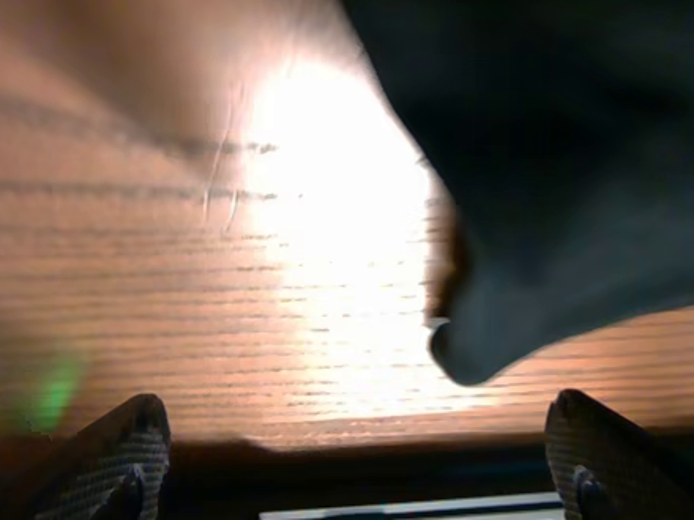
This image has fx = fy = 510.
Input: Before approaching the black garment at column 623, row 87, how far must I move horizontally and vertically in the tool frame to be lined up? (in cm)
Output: 6.1 cm right, then 5.2 cm up
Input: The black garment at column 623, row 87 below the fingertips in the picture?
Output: no
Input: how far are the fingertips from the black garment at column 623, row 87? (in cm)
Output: 9.3 cm
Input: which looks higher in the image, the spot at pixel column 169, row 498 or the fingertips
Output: the fingertips
